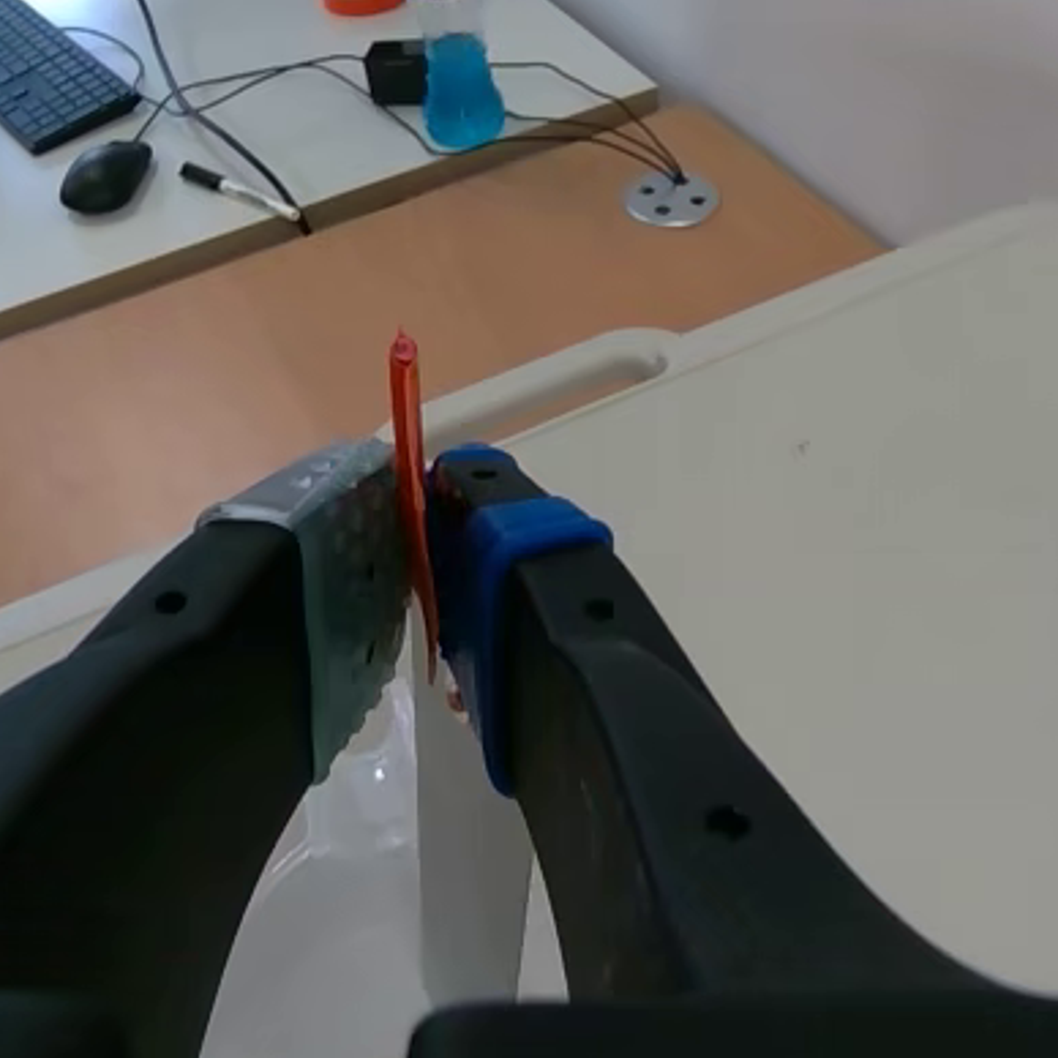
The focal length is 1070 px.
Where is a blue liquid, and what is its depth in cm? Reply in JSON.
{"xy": [464, 110], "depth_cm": 89.7}
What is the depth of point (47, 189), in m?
0.91
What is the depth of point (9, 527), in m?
0.68
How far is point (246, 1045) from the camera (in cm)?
25.9
